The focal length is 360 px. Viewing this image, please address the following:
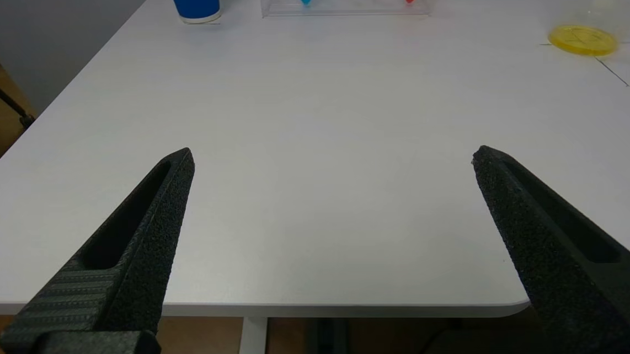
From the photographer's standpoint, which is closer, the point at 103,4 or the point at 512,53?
the point at 512,53

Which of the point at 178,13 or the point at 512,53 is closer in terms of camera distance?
the point at 512,53

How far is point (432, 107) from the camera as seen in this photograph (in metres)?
0.36

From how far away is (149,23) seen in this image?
20.13 inches

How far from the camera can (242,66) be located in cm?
41.8

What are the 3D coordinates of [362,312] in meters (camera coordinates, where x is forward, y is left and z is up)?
(0.221, -0.029, -0.083)

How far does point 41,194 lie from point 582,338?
346 millimetres

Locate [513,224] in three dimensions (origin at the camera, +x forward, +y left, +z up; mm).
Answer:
(100, -55, -13)

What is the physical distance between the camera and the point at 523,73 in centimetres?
40.1

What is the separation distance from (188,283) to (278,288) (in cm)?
5.8

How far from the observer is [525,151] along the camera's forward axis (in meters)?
0.31

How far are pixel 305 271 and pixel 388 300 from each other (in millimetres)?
54

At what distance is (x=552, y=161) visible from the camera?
30.2 cm

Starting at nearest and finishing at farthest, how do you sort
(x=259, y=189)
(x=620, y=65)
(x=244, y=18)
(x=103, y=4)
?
(x=259, y=189), (x=620, y=65), (x=244, y=18), (x=103, y=4)

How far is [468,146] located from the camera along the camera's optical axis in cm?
31.6

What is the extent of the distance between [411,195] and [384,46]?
0.822 feet

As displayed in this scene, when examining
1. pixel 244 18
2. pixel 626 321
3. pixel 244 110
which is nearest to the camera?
pixel 626 321

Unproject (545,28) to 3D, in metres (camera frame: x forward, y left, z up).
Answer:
(0.484, -0.317, 0.204)

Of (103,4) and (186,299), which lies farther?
(103,4)

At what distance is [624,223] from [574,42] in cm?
28.5

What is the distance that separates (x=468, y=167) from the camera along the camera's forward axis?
0.975ft

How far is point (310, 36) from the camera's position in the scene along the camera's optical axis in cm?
47.4

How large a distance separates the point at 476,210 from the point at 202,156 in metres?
0.23
